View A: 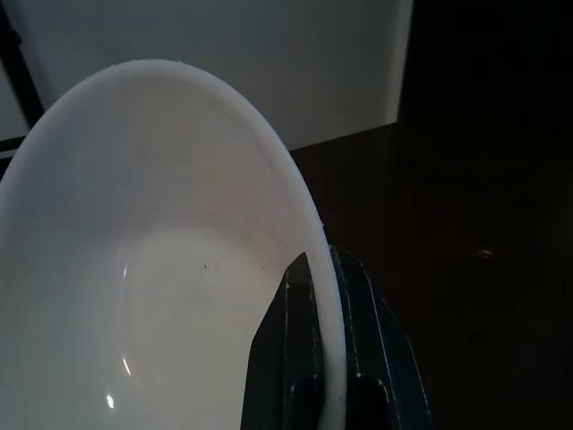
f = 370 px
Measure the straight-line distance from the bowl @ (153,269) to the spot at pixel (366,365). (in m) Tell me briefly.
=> 0.099 metres
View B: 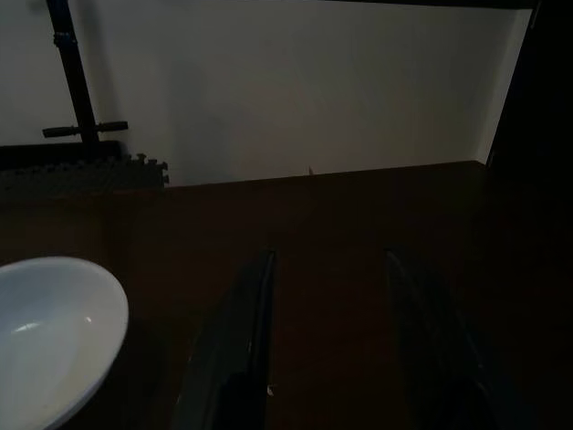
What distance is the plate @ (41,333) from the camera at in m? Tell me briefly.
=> That's 0.299 metres.
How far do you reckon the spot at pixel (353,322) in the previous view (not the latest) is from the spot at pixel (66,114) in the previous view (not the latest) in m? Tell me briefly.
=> About 0.105 metres apart.
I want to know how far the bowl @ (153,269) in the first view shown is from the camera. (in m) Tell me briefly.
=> Maybe 0.138 metres.
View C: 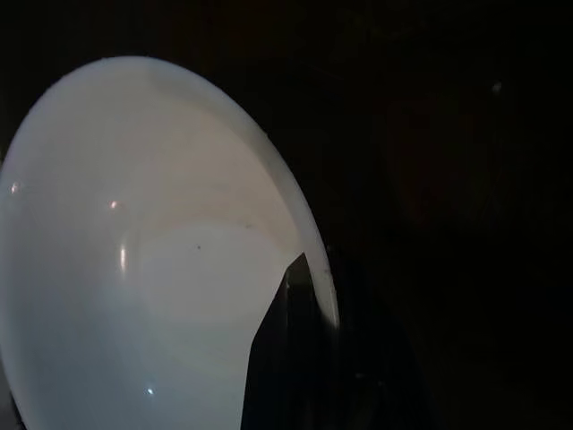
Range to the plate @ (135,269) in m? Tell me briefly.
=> 0.159 metres or so.
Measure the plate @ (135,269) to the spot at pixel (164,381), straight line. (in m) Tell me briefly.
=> I get 0.050 metres.
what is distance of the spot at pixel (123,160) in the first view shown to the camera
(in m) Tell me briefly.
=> Maybe 0.126 metres.
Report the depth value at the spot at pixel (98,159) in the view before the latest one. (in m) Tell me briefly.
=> Roughly 1.206 metres from the viewpoint.
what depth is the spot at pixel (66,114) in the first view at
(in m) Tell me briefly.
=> Approximately 0.114 metres.
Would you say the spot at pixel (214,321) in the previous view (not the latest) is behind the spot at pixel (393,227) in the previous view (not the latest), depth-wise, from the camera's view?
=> no
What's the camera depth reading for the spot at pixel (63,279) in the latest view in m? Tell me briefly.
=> Estimated at 0.159 metres.
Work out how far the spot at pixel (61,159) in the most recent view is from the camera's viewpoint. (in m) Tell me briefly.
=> I'd say 0.137 metres.
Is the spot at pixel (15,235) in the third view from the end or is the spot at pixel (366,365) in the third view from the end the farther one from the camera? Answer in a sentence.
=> The spot at pixel (15,235) in the third view from the end is the more distant one.
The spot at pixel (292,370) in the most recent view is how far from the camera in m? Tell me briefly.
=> About 0.069 metres.
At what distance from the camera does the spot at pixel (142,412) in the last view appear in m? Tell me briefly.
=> It's 0.155 metres away.
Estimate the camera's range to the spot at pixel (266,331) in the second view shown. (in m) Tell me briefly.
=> Maybe 0.077 metres.
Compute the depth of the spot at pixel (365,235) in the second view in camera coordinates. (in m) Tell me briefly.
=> 0.450 metres, roughly.
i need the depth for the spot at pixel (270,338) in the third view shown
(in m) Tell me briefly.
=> Somewhere near 0.074 metres.
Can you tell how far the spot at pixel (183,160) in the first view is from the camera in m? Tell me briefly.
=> I'd say 0.119 metres.
